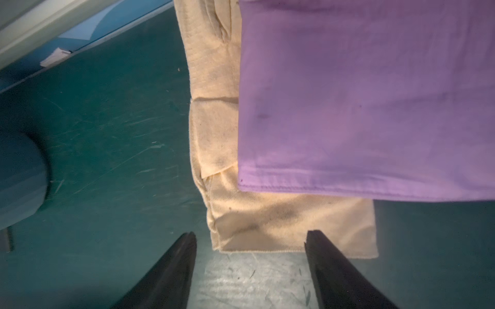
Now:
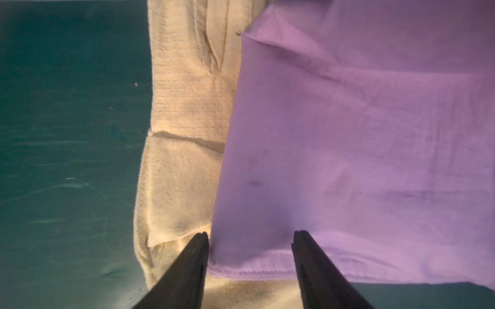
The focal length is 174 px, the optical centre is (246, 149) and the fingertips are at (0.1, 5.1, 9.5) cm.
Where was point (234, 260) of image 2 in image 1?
[256, 177]
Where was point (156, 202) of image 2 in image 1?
[201, 146]
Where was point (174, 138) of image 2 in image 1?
[207, 100]
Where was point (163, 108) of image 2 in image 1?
[196, 80]
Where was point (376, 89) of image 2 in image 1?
[374, 3]
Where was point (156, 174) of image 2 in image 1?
[198, 127]
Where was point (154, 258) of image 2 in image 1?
[206, 185]
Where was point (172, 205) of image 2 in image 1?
[212, 148]
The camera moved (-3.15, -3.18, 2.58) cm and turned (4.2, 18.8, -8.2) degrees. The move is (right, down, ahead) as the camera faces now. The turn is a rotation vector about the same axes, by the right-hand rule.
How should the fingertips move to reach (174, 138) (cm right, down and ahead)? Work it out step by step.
Match in image 1: (207, 100)
Lens distortion: small, but non-square pixels can throw off triangulation
Estimated depth ≈ 11.4 cm
Right of the camera = (x − centre x) × depth / focal length = (174 − 246) × 11.4 / 174 = -4.7 cm
Down from the camera = (y − centre y) × depth / focal length = (138 − 149) × 11.4 / 174 = -0.7 cm
From the fingertips = (right, down, depth) − fingertips = (-4.7, -0.7, 11.4) − (0.1, 5.1, 9.5) = (-4.8, -5.8, 1.9) cm
Would the fingertips close on that exact spot? no
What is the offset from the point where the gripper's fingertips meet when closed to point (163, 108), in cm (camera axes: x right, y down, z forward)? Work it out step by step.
Match in image 1: (196, 80)
Lens distortion: small, but non-square pixels can throw off triangulation
Estimated depth ≈ 11.2 cm
Right of the camera ≈ -5.3 cm
Down from the camera ≈ -2.4 cm
From the fingertips = (right, down, depth) − fingertips = (-5.3, -2.4, 11.2) − (0.1, 5.1, 9.5) = (-5.4, -7.5, 1.7) cm
Would the fingertips close on that exact spot? no
